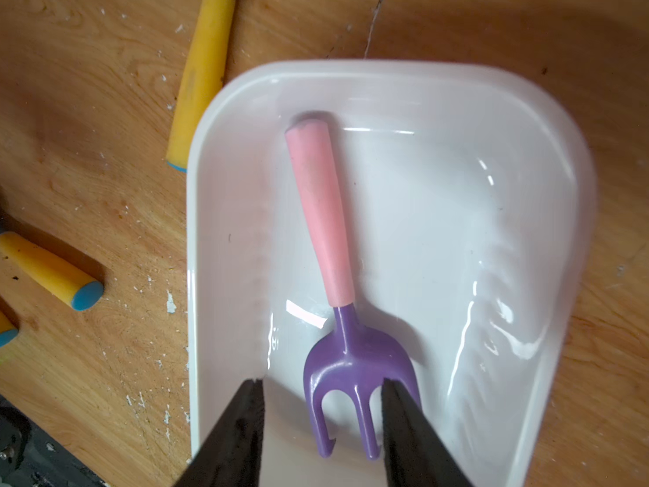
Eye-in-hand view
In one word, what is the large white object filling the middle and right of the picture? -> tray
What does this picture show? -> A gripper is positioned over a white tray holding a pink and purple hand rake, with yellow handles lying on the wooden surface nearby.
Depth estimate for the rake at pixel (323, 229), please. -> 16.9cm
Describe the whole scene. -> A white plastic tray sits on a worn wooden surface, holding a toy-like hand rake with a pink handle and a purple pronged head. Yellow handles with blue ends lie on the wood to the left of the tray. Two dark gripper fingers reach in from the bottom edge, near the rake's prongs.
What's the difference between how far the spot at pixel (325, 415) is and how far the spot at pixel (327, 245) is from the camera? -> 5.4cm
